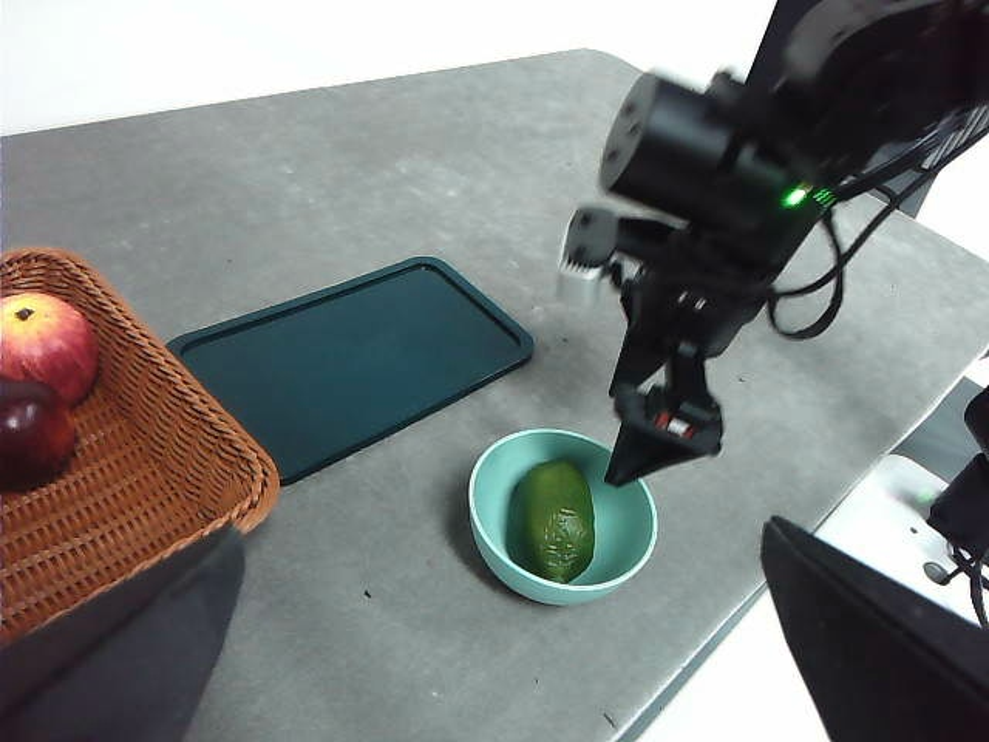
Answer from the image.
Q1. So is the basket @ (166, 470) left of the fingers, or right of them?
A1. left

Q2. does the gripper need to shift left to line up with the bowl @ (623, 509)
Return a boolean.
A2. false

